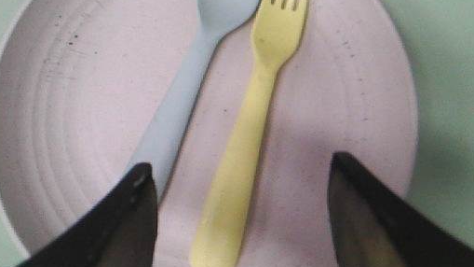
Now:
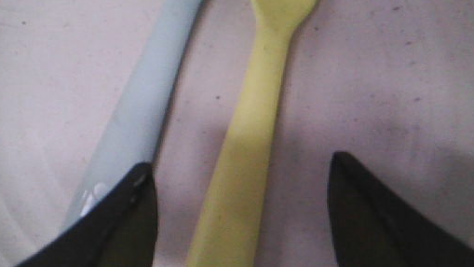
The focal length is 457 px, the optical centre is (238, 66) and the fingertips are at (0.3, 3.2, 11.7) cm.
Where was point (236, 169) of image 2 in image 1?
[235, 161]
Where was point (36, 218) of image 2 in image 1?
[95, 187]
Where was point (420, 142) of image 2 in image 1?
[366, 148]
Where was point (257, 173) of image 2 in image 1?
[250, 164]
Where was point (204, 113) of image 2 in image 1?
[215, 120]
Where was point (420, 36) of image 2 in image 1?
[367, 75]
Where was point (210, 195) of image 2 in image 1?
[217, 177]
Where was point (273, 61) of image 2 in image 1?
[264, 87]
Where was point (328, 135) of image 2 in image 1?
[302, 141]
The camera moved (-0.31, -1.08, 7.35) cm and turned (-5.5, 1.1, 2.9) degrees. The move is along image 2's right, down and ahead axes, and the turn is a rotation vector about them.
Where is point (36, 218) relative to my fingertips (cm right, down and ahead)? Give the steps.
Match in image 1: (95, 187)
Lens distortion: small
Corrected for the turn = (95, 187) rotated by (5.5, -1.1, -2.9) degrees = (94, 149)
Shift in y = 149 − 218 = -69 px
Pixels from centre = 149 − 66 = 83 px
Depth = (focal length × move down − pixels from centre × move ahead) ÷ shift = (457 × (-1.08) − 83 × 7.35) ÷ (-69) = (-493.56 − 610.05) ÷ (-69) = -1103.61 ÷ (-69) = 16.0 cm
Right of the camera ≈ -6.9 cm
Down from the camera ≈ 5.2 cm
From the fingertips = (right, down, depth) − fingertips = (-6.9, 5.2, 16.0) − (0.3, 3.2, 11.7) = (-7.2, 2.0, 4.3) cm
Between the fingers? no
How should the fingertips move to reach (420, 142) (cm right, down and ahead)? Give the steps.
Match in image 1: (366, 148)
Lens distortion: small
Corrected for the turn = (366, 148) rotated by (5.5, -1.1, -2.9) degrees = (358, 97)
Shift in x = 358 − 420 = -62 px
Pixels from centre = 358 − 238 = 120 px
Depth = (focal length × move right − pixels from centre × move ahead) ÷ shift = (457 × (-0.31) − 120 × 7.35) ÷ (-62) = (-141.67 − 882) ÷ (-62) = -1023.67 ÷ (-62) = 16.5 cm
Right of the camera = (x − centre x) × depth ÷ focal length = (420 − 238) × 16.5 ÷ 457 = 6.6 cm
Down from the camera = (y − centre y) × depth ÷ focal length = (142 − 66) × 16.5 ÷ 457 = 2.7 cm
From the fingertips = (right, down, depth) − fingertips = (6.6, 2.7, 16.5) − (0.3, 3.2, 11.7) = (6.3, -0.5, 4.8) cm
Between the fingers? no
